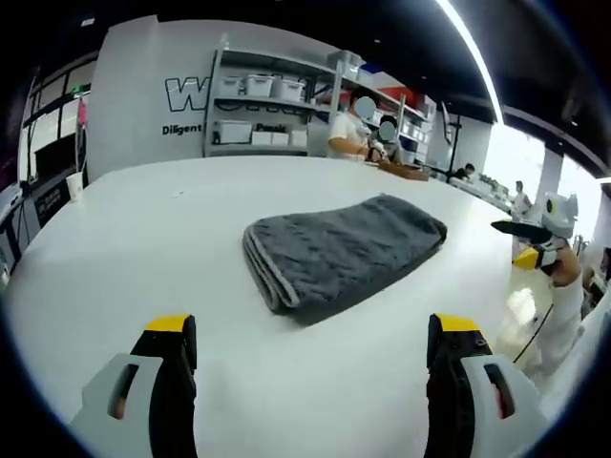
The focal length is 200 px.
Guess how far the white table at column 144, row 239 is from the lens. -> 24.0 cm
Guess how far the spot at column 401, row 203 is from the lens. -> 39.2 cm
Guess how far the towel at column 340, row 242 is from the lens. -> 26.2 cm
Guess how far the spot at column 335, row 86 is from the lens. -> 212.7 cm
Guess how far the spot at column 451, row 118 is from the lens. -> 434.9 cm
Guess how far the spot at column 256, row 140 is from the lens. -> 219.0 cm
